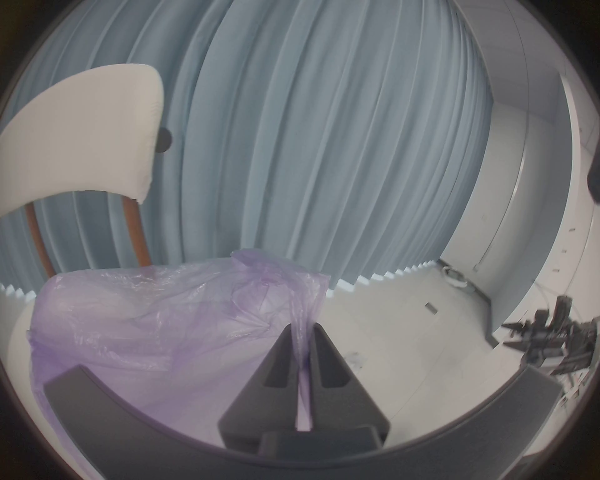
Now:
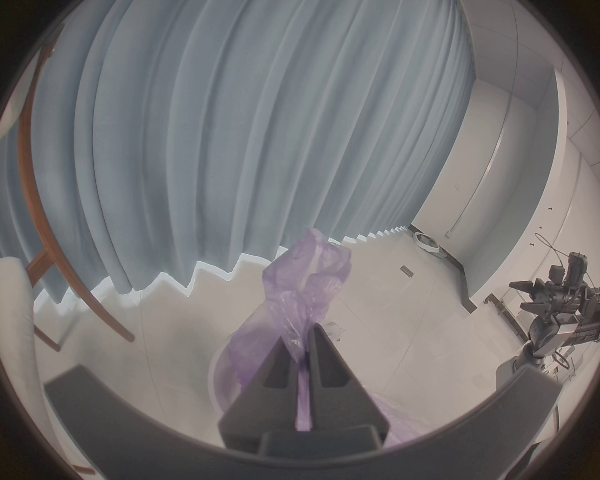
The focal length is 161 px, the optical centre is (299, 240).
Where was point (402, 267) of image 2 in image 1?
[427, 304]
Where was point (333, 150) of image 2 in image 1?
[364, 206]
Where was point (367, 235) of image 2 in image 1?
[394, 272]
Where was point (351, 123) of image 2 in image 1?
[379, 183]
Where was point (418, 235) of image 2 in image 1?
[446, 270]
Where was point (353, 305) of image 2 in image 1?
[377, 338]
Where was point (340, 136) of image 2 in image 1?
[370, 194]
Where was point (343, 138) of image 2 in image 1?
[372, 196]
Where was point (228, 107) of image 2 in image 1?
[285, 180]
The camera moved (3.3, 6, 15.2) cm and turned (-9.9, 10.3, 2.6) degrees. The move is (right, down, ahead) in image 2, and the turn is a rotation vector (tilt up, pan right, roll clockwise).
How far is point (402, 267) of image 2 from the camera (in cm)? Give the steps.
Same point in image 1: (427, 304)
Lens distortion: too large to triangulate
Depth ≈ 120.0 cm
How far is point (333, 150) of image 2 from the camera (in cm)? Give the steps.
Same point in image 1: (364, 206)
Lens distortion: too large to triangulate
Depth ≈ 59.4 cm
